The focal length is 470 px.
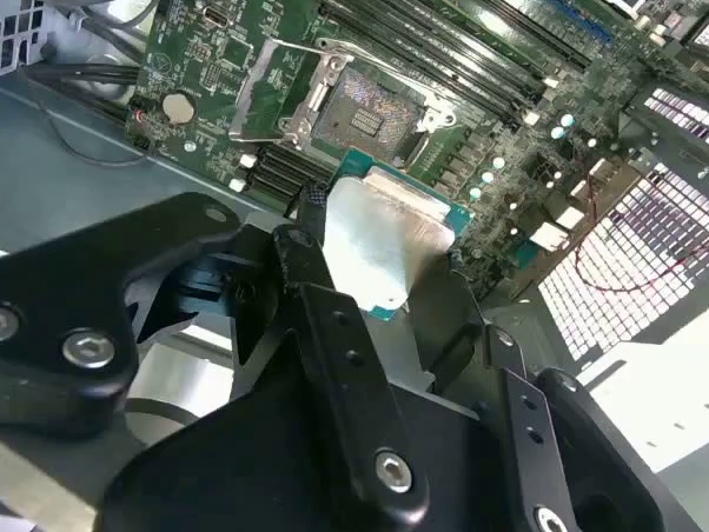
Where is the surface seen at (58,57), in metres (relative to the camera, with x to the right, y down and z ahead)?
(-0.197, -0.139, 0.304)

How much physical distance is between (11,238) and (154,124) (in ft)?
0.454

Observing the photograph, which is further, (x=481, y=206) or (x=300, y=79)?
(x=481, y=206)

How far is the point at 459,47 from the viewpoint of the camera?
11.15 inches

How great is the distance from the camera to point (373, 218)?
143 mm

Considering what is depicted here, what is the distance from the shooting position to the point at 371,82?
294 millimetres

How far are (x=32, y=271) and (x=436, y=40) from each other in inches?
10.71

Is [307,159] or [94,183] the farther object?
[307,159]

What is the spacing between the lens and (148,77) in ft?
0.971

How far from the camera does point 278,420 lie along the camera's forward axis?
6.9cm

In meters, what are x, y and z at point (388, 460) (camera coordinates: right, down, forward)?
(0.005, 0.026, 0.063)

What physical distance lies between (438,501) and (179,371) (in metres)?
0.366

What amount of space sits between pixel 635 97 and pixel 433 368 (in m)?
0.271

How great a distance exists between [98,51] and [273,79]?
12.0cm

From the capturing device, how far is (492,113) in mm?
307

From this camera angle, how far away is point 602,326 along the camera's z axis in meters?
0.277

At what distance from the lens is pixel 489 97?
11.82 inches

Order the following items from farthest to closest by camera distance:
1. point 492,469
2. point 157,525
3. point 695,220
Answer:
point 695,220, point 492,469, point 157,525

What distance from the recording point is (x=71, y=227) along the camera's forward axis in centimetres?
23.2

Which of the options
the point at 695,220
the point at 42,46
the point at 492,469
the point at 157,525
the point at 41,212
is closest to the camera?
the point at 157,525

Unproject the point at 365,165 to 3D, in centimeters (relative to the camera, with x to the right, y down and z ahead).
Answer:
(0.3, -2.9, 13.6)

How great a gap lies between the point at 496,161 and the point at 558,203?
0.055 metres

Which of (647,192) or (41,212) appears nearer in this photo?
(41,212)
